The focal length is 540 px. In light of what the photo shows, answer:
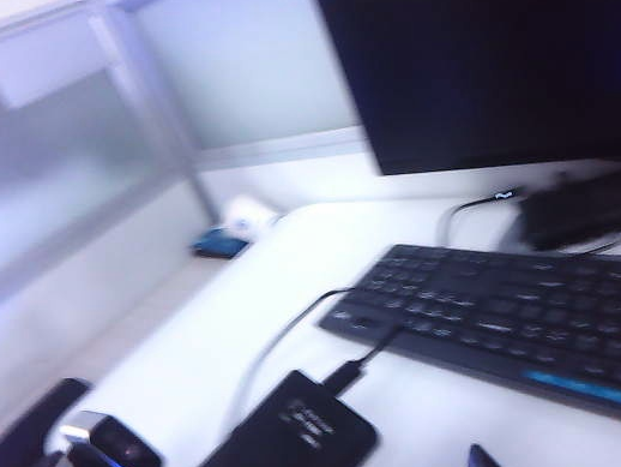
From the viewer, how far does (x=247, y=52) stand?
0.77 meters

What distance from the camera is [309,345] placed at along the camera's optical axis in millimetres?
522

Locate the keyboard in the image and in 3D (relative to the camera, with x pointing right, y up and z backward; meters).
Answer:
(532, 328), at (0.163, -0.070, -0.397)

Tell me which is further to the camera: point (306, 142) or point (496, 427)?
point (306, 142)

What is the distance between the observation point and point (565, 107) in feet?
1.46

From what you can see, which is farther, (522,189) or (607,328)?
(522,189)

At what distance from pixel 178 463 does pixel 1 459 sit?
29.0 centimetres

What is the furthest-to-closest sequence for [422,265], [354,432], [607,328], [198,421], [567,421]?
[422,265]
[198,421]
[607,328]
[567,421]
[354,432]

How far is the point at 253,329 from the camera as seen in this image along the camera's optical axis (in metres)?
0.59

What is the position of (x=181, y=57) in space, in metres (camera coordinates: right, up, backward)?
(-0.197, 0.270, -0.846)

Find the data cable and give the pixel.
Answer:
[344,377]

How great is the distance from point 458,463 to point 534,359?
8.8cm

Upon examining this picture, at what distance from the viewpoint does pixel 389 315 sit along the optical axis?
0.48 meters

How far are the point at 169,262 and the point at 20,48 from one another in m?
0.38

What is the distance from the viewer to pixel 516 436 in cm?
35.1

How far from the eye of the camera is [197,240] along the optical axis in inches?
38.44

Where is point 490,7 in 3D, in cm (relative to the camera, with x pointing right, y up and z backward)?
(14.4, 18.0, -43.7)

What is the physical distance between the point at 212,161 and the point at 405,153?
0.45 metres

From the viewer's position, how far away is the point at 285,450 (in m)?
0.29

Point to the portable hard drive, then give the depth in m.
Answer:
[275, 456], 0.292 m
